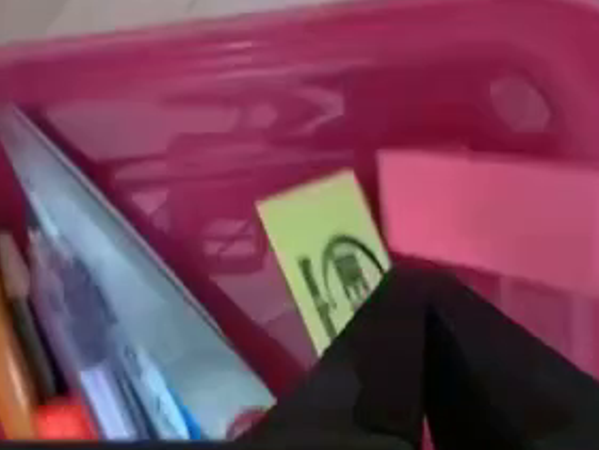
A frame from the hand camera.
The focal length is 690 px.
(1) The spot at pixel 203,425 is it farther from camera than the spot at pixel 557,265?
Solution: yes
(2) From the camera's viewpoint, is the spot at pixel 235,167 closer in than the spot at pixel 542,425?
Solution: no
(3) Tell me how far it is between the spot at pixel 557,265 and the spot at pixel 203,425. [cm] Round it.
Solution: My estimate is 7 centimeters.
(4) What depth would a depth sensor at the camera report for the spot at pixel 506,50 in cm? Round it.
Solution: The spot at pixel 506,50 sits about 12 centimeters away.
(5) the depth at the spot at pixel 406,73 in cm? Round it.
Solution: The spot at pixel 406,73 sits about 13 centimeters away.
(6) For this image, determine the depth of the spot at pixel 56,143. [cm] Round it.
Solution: That's 14 centimeters.
